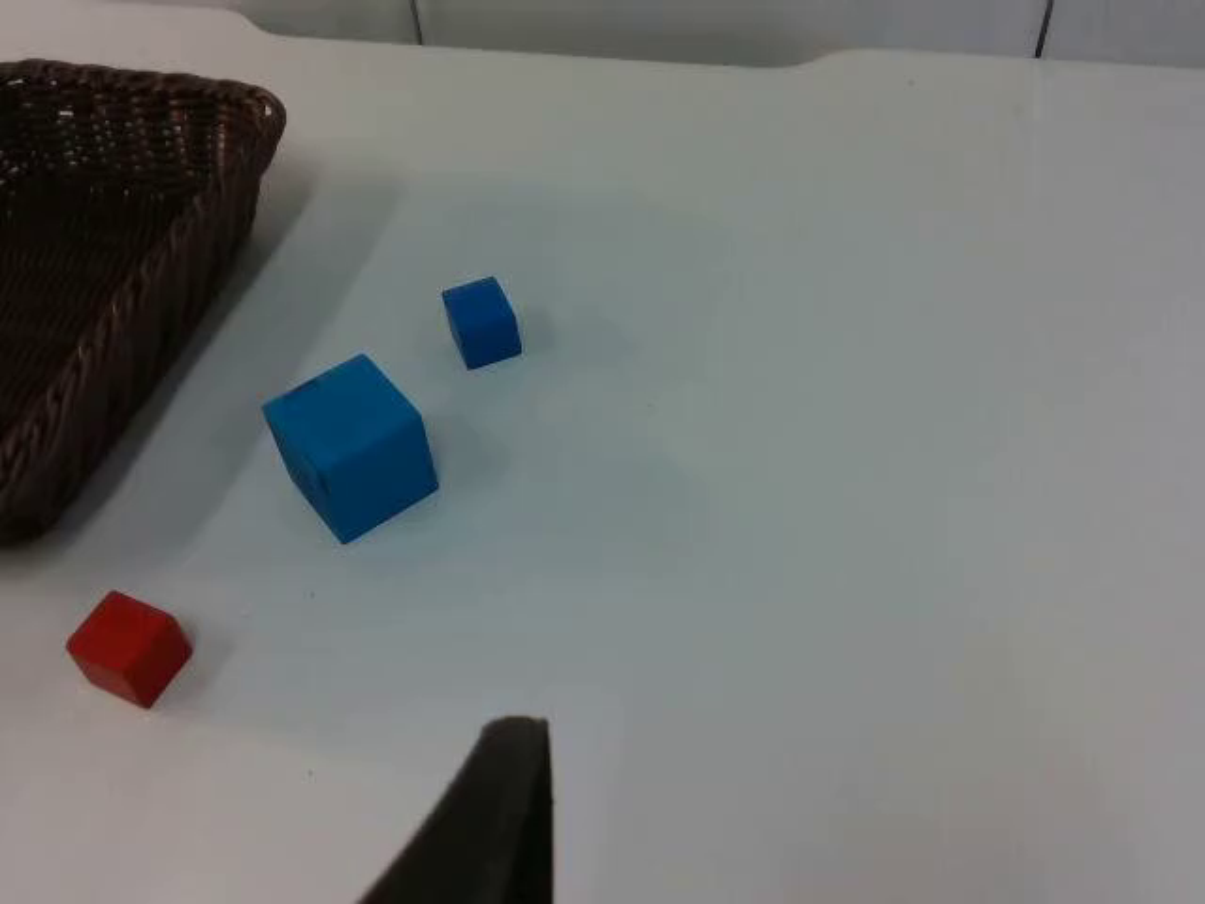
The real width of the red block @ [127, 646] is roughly 4.0 cm.
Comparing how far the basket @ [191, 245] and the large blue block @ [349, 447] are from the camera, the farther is the basket.
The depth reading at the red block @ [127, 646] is 43.4 cm.
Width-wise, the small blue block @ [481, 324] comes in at 3.2 cm.
